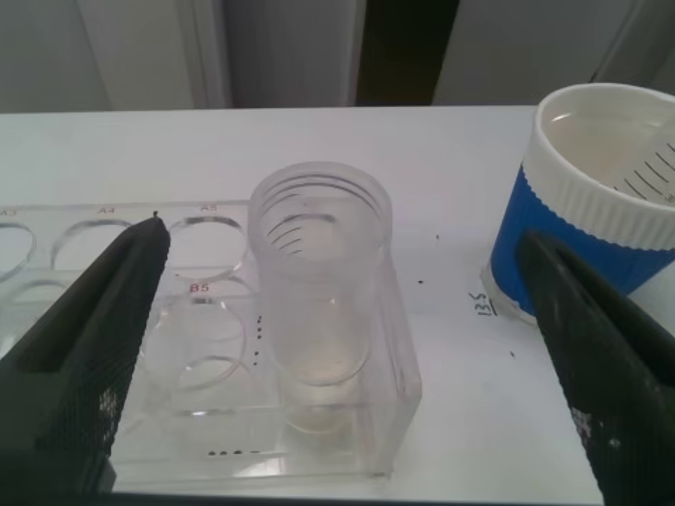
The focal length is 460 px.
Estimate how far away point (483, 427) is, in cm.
18.4
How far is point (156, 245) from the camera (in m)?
0.11
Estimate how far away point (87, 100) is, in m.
1.08
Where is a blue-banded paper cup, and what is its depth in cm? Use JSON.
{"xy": [630, 234], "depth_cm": 15.3}
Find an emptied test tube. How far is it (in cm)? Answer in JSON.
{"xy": [321, 204], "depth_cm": 10.0}
